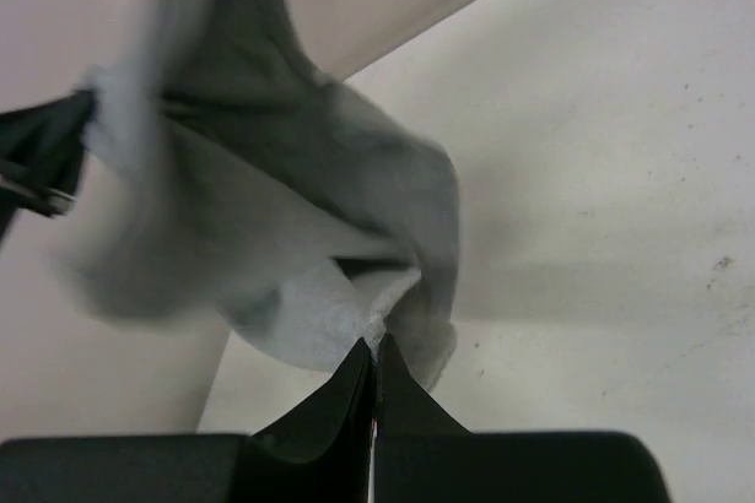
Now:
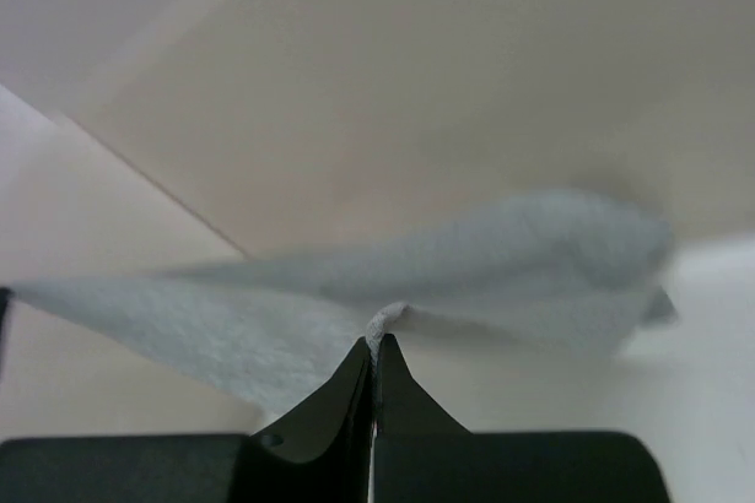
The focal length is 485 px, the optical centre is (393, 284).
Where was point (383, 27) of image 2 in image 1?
out of view
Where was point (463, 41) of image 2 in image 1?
out of view
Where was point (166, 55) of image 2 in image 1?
out of view
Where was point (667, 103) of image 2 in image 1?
out of view
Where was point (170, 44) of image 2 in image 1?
out of view
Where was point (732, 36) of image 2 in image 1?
out of view
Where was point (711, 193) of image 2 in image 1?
out of view
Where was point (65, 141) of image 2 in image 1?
out of view
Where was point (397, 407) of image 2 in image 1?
on the gripper
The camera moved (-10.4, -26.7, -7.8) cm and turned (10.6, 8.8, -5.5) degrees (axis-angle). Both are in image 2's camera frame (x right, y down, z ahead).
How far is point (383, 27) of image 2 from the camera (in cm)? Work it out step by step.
In image 1: out of view, so can't triangulate
Estimated depth ≈ 48.7 cm
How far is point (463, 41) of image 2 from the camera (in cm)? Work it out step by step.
In image 1: out of view, so can't triangulate
Estimated depth ≈ 47.6 cm
